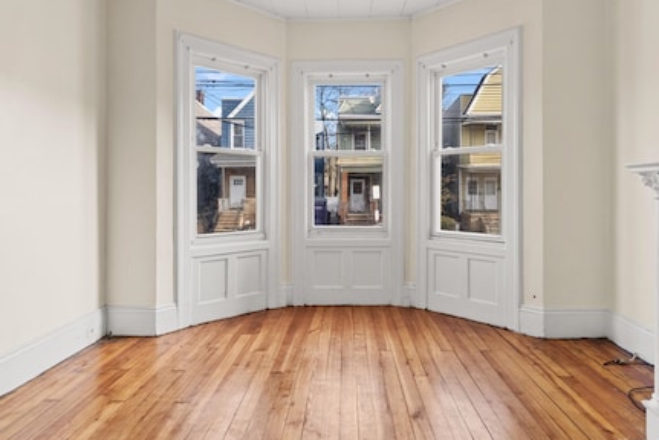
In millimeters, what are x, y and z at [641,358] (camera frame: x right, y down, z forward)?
(2090, 923, 3422)

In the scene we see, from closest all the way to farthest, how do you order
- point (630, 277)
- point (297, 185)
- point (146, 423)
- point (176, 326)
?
point (146, 423), point (630, 277), point (176, 326), point (297, 185)

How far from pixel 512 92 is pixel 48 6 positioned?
3464 millimetres

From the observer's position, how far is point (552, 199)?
393 cm

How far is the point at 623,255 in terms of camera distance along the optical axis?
3.71 meters

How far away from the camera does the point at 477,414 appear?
265 cm

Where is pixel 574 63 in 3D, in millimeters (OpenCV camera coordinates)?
(1892, -1212, 3863)

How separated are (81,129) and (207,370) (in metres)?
1.97

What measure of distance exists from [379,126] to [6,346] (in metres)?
3.57

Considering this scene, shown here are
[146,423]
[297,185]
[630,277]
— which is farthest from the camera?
[297,185]

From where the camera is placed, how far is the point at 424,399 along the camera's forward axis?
112 inches

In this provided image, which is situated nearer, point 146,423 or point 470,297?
point 146,423

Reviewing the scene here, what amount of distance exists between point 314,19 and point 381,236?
2.25 metres

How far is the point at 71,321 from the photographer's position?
369cm

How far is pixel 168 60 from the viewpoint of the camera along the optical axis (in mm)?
4181

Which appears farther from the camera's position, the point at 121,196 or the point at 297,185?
the point at 297,185

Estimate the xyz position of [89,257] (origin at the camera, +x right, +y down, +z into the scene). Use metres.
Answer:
(-1.79, 0.28, 3.91)

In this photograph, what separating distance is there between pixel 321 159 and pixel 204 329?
1977 millimetres

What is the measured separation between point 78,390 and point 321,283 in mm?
2564

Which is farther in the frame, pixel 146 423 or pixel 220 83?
pixel 220 83

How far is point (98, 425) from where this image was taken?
260cm

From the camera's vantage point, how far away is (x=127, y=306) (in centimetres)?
415

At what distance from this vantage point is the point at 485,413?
266 cm
